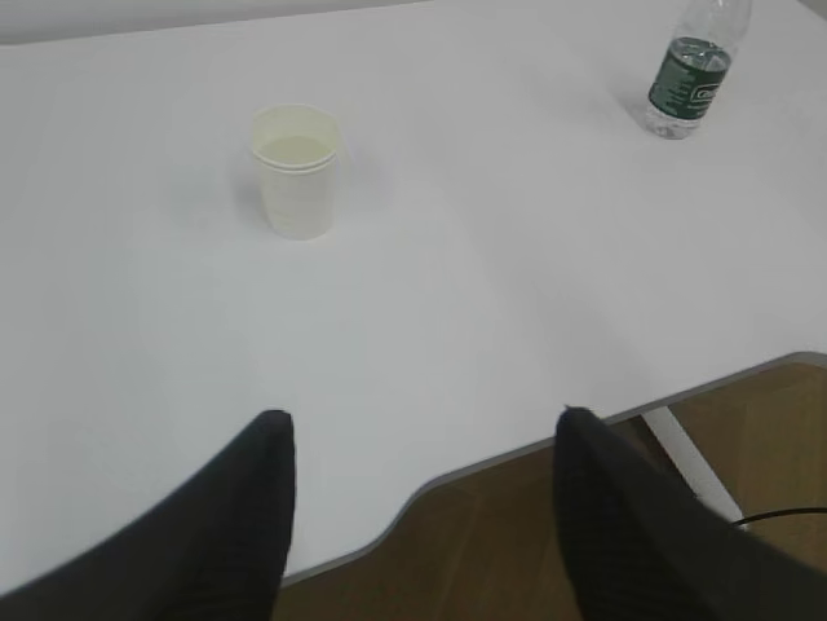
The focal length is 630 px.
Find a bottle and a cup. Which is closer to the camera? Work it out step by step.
Bottle: pixel (713, 26), depth: about 56.0 cm
Cup: pixel (297, 139), depth: about 49.5 cm
Comparison: 49.5 < 56.0
Answer: cup
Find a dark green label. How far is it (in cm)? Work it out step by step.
Location: (685, 89)
Edge pixels: (662, 67), (716, 91)
Size in pixels = sqrt((716 - 662)^2 + (91 - 67)^2) = 59 px
Actual size: about 5.4 cm
Depth = focal length * actual size / size in pixels = 630 * 5.4 / 59 = 57.7 cm
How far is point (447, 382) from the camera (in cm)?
43.4
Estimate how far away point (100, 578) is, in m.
0.071
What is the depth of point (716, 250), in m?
0.540
